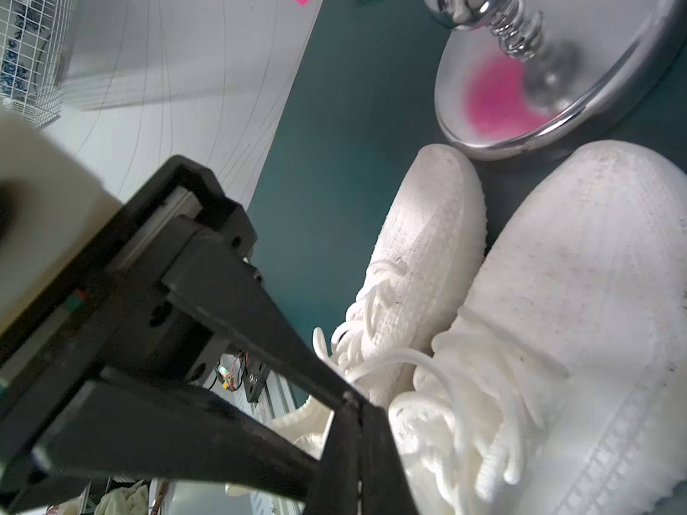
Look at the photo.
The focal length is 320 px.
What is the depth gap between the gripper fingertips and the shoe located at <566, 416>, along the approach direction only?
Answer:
1.7cm
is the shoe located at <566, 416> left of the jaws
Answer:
no
